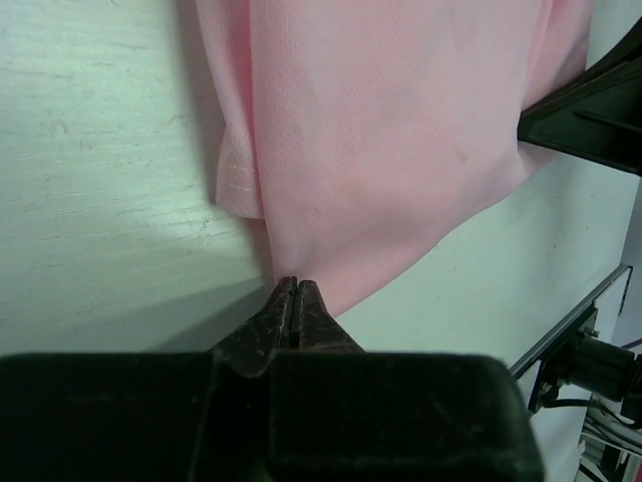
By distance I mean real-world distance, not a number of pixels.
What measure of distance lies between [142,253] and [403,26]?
0.117 metres

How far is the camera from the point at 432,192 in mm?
170

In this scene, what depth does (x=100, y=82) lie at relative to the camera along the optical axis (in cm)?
9.9

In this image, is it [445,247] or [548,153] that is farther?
[548,153]

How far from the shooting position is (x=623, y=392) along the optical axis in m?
0.429

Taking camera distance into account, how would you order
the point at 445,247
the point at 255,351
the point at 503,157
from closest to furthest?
the point at 255,351
the point at 503,157
the point at 445,247

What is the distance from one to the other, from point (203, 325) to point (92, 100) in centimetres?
7.6

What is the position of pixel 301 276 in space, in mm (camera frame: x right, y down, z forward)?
(-5, 12, 148)

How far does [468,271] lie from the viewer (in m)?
0.264

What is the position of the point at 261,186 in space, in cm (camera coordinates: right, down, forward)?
(-1.6, -1.9, 12.5)

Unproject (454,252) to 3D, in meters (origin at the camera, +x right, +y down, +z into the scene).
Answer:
(0.088, 0.005, 0.245)

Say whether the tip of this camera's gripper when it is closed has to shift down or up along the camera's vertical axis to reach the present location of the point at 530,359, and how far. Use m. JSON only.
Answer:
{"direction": "down", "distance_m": 0.100}

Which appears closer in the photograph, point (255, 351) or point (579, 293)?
point (255, 351)

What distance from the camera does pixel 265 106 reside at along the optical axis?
0.375 feet

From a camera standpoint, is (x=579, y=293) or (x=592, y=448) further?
(x=592, y=448)

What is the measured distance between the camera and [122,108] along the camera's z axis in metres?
0.104

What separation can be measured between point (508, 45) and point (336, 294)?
0.147m

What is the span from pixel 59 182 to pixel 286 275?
0.077 m

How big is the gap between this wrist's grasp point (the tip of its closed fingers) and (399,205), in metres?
0.053

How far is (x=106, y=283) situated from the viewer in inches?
4.38

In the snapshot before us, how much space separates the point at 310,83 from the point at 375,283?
0.092 meters

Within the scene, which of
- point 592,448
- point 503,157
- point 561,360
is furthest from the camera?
point 592,448

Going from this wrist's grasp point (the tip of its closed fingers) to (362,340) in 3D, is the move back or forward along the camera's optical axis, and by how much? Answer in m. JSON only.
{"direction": "forward", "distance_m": 0.051}

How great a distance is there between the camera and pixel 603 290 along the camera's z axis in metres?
0.578

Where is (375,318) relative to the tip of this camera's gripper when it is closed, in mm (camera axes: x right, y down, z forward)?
(37, 21, 54)

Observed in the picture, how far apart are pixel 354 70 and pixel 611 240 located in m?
0.578

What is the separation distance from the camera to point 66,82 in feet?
0.310
